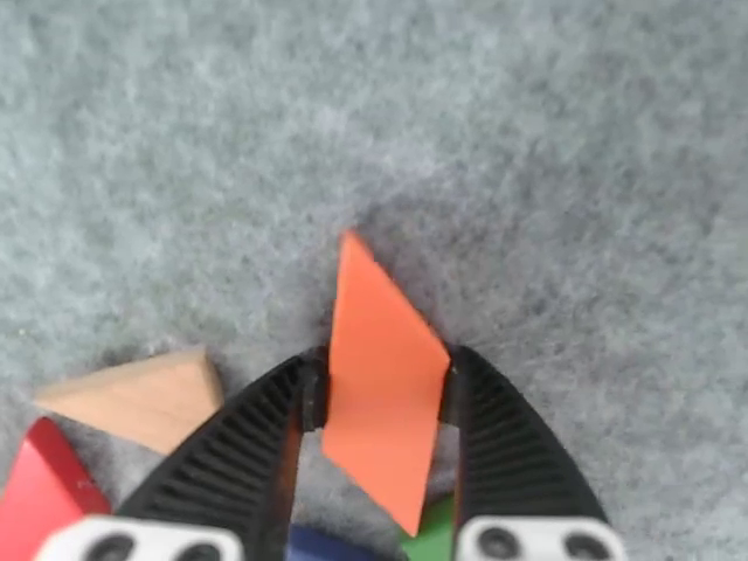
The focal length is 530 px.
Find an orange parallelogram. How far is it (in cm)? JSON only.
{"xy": [381, 373], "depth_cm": 11.1}
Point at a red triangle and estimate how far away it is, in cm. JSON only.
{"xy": [34, 490], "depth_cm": 11.4}
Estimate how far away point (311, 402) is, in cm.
10.6
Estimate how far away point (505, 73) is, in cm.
9.6
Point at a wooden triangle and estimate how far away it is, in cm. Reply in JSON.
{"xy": [136, 397], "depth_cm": 10.9}
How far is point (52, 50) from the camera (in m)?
0.092
